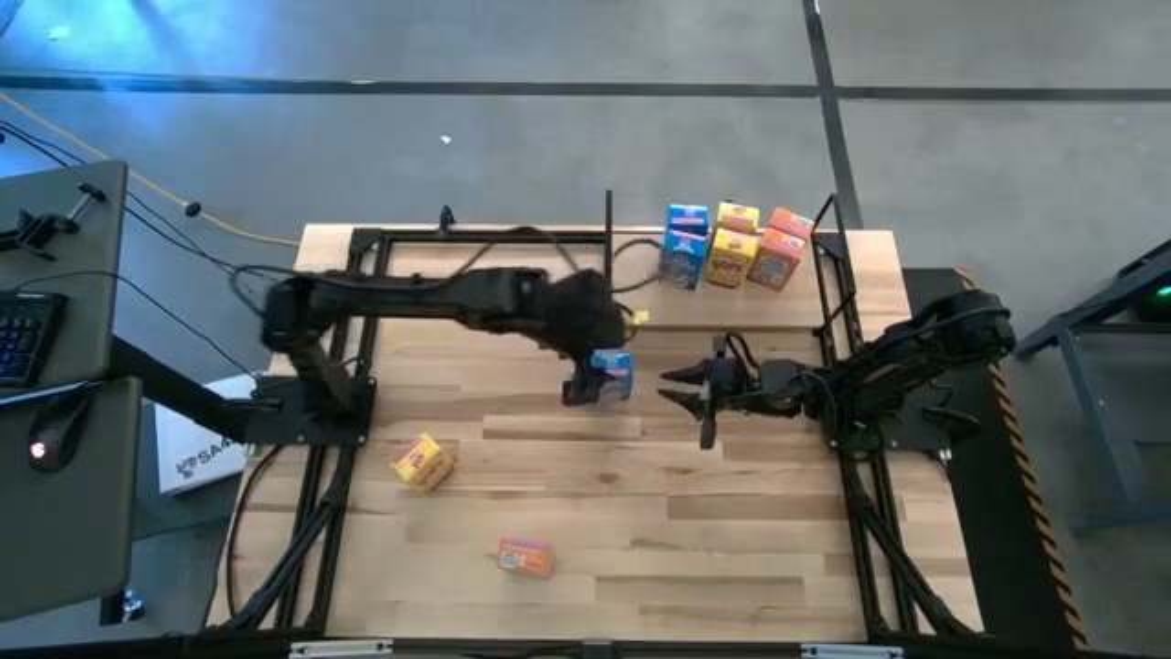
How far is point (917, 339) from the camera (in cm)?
71.9
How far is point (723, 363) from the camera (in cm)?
86.3
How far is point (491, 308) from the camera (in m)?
0.684
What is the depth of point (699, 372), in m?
0.924
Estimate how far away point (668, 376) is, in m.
0.946
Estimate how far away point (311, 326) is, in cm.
66.7
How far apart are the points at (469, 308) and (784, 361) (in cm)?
44.7
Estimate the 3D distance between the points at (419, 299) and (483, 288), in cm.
7.5
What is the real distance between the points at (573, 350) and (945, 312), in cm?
47.2
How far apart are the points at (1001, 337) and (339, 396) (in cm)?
89.1
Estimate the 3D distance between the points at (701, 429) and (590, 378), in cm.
20.4
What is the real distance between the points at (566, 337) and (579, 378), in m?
0.062
